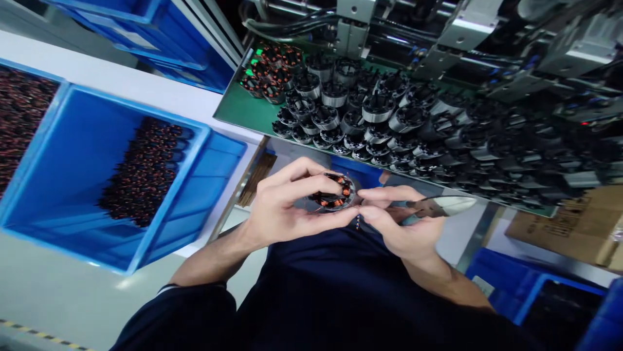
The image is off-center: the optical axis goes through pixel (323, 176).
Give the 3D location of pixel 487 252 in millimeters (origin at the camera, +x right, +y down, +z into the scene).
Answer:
(507, 312, 473)

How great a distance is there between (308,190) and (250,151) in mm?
436

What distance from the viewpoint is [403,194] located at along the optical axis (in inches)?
5.69

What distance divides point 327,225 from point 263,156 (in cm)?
72.2

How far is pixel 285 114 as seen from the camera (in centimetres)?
31.8

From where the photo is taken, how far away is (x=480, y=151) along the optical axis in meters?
0.25

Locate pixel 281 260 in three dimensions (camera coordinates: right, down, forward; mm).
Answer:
(-103, 264, 365)

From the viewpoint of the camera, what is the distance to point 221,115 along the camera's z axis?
39.0 cm

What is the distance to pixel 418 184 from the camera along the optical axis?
459mm

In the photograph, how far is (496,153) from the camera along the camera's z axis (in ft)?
0.78

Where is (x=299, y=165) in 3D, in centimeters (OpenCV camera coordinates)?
(-2.6, -1.6, 16.1)

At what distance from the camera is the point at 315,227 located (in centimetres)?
15.8

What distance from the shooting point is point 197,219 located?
0.47 m

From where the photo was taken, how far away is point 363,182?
1.20 m
